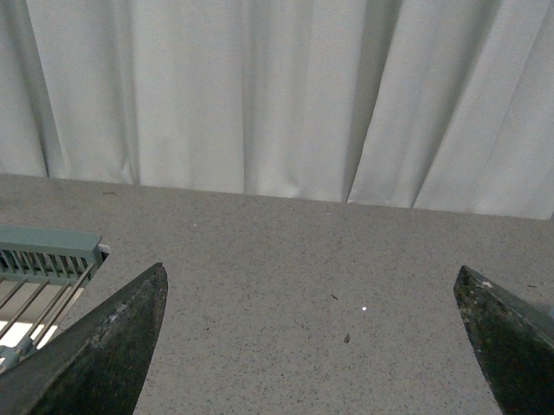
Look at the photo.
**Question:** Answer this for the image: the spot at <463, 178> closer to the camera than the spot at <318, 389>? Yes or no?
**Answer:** No

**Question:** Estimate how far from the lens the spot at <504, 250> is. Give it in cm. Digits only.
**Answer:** 57.3

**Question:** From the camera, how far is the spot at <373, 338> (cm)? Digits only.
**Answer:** 40.9

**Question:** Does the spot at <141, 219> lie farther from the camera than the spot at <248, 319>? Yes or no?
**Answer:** Yes

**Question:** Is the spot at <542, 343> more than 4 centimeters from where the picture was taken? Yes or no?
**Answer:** Yes

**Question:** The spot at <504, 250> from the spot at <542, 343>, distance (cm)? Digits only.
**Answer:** 60.1

